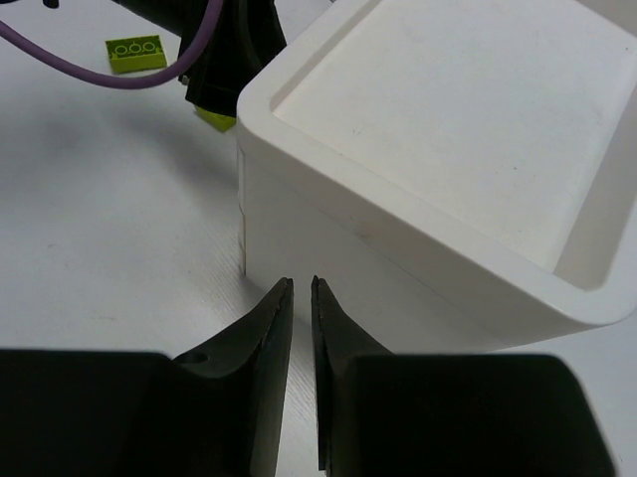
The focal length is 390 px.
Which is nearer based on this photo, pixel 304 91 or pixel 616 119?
pixel 304 91

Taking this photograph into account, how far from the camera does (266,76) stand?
0.646 ft

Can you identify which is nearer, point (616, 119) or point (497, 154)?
point (497, 154)

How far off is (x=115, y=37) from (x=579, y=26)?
510mm

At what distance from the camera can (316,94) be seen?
0.678 feet

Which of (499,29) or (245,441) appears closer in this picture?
(245,441)

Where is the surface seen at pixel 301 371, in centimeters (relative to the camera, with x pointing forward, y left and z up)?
(38.5, 1.8, -12.6)

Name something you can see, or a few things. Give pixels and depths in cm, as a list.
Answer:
- cabinet [448, 149]: 20.9 cm

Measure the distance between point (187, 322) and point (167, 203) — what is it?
0.134 metres

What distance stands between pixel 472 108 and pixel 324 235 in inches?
4.40

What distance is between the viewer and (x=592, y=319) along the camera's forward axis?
6.15 inches

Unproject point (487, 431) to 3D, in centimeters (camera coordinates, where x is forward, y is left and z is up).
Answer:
(3.0, -1.3, -1.5)

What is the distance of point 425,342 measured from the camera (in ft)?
0.880

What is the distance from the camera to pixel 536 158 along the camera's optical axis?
217mm

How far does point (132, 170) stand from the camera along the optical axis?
433 millimetres

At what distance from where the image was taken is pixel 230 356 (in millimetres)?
76

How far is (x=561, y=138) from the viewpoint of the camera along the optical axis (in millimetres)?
226

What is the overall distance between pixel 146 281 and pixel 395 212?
1.010 ft
